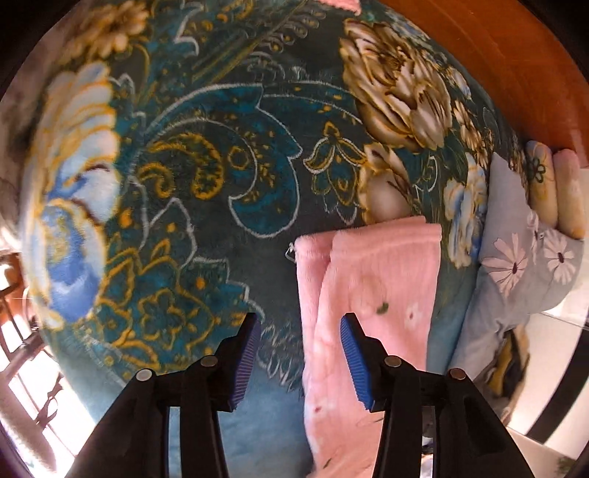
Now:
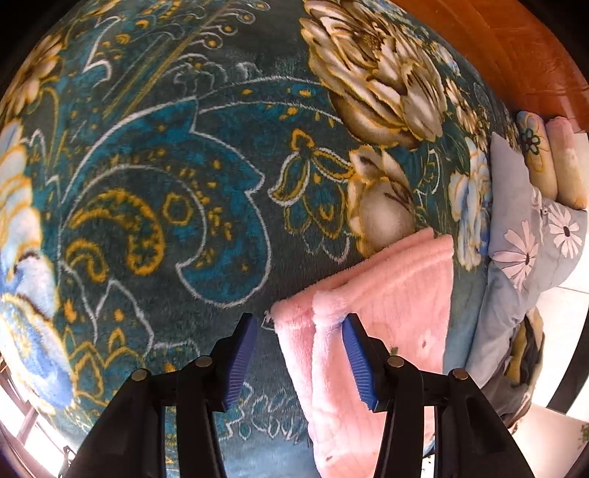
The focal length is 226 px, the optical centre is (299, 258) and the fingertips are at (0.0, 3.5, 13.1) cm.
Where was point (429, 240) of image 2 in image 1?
[421, 223]
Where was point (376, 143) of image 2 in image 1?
[385, 142]
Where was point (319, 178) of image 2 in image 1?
[340, 159]
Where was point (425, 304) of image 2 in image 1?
[414, 274]
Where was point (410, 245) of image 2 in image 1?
[404, 223]
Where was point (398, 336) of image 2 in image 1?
[389, 295]
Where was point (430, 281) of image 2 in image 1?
[419, 255]
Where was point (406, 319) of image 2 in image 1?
[397, 281]
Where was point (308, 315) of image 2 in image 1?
[323, 250]
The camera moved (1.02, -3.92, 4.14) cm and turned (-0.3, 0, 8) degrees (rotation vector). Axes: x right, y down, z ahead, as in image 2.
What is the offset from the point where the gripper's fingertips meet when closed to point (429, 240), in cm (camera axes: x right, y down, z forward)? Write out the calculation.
Same point in image 1: (421, 223)
Lens distortion: too large to triangulate
Depth by eye ≈ 16.9 cm
Right of the camera ≈ 11.1 cm
Down from the camera ≈ -1.5 cm
Offset = (right, down, depth) - fingertips = (11.1, -1.5, 16.9) - (0.0, 3.5, 13.1) = (11.1, -5.0, 3.8) cm
Would closing now pinch that exact spot? no
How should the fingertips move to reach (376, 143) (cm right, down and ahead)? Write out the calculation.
Same point in image 1: (385, 142)
Lens distortion: too large to triangulate
Depth by eye ≈ 15.8 cm
Right of the camera ≈ 6.2 cm
Down from the camera ≈ -9.3 cm
Offset = (right, down, depth) - fingertips = (6.2, -9.3, 15.8) - (0.0, 3.5, 13.1) = (6.2, -12.8, 2.7) cm
Would closing now pinch that exact spot? no
